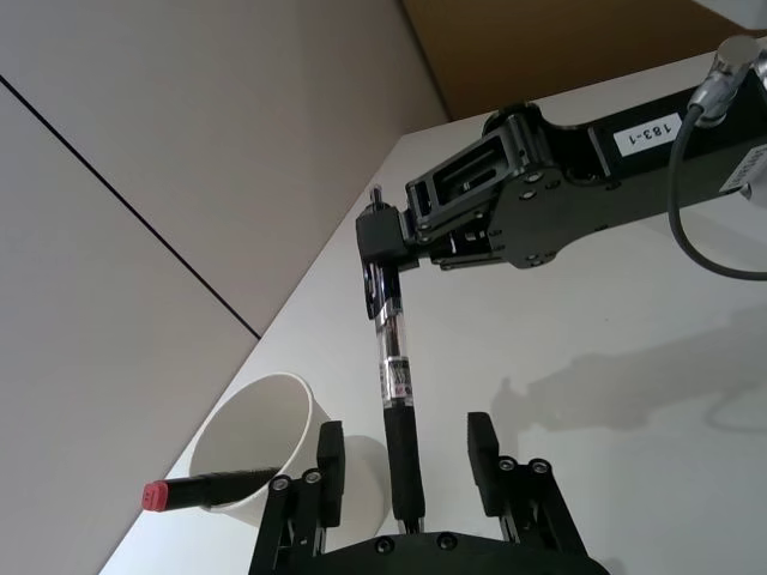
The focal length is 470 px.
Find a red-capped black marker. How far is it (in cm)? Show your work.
Pixel: (211, 489)
Endpoints: (209, 473), (213, 505)
Apparent size = sqrt((213 - 209)^2 + (505 - 473)^2) = 32 px
Actual size: about 1.7 cm
Depth = focal length * actual size / apparent size = 470 * 1.7 / 32 = 25.0 cm
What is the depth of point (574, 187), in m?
0.153
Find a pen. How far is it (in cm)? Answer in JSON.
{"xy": [388, 358], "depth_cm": 18.3}
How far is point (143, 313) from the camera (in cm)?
45.2
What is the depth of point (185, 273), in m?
0.486
